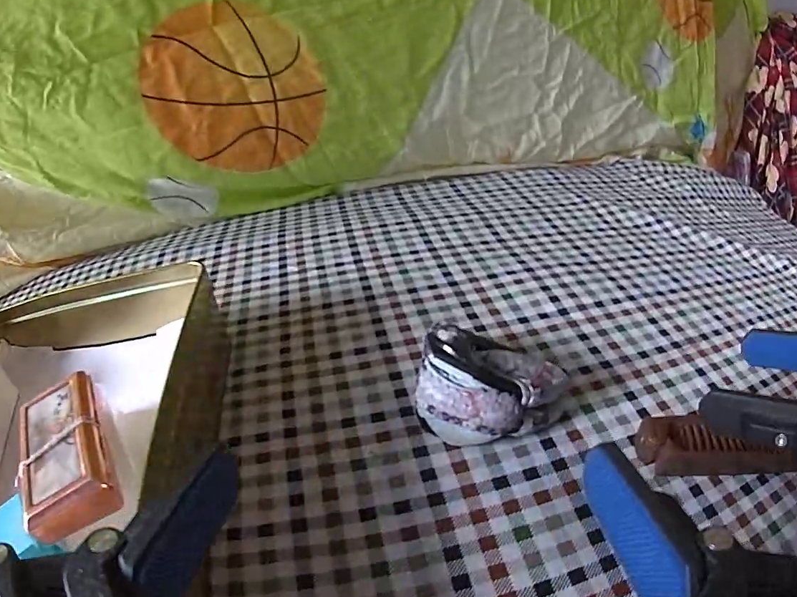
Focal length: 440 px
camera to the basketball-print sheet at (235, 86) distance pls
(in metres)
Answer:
0.298
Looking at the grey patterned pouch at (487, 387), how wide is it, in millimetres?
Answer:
45
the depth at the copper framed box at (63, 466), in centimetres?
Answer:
11.7
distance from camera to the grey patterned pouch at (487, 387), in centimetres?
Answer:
17.0
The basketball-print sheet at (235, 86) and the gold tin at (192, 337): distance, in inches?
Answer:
9.2
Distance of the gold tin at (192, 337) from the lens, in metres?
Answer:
0.181
